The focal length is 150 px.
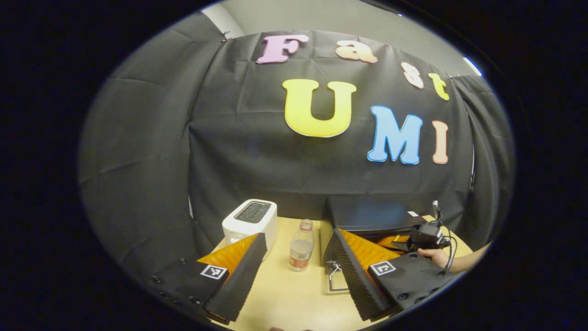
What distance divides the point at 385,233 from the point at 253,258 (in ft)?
1.255

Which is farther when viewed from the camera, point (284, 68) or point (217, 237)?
point (217, 237)

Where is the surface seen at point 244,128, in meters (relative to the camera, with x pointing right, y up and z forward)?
(-0.236, 0.216, 0.639)

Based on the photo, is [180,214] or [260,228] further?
[180,214]

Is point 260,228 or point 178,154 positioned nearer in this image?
point 260,228

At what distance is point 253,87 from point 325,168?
0.579 metres

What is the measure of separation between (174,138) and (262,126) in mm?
425

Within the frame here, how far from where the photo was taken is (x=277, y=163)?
669mm

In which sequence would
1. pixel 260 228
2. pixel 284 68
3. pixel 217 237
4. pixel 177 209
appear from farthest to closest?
pixel 217 237 → pixel 284 68 → pixel 177 209 → pixel 260 228

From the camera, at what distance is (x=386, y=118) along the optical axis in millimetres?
588

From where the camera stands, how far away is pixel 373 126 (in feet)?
1.986

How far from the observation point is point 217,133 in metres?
0.644

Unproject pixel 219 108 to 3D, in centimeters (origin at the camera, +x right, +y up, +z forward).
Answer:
(-38.3, 35.4, 62.5)

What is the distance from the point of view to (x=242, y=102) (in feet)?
2.042

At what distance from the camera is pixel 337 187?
67.0 cm

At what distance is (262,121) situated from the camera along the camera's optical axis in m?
0.630

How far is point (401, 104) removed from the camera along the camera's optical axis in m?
0.562

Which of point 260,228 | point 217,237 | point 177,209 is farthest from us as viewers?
point 217,237

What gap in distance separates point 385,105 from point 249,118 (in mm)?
686

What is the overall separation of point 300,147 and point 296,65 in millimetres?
506

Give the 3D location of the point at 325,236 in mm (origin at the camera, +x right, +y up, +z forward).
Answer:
(101, -245, 417)

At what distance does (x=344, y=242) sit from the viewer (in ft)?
0.353

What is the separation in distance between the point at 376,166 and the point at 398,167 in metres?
0.141
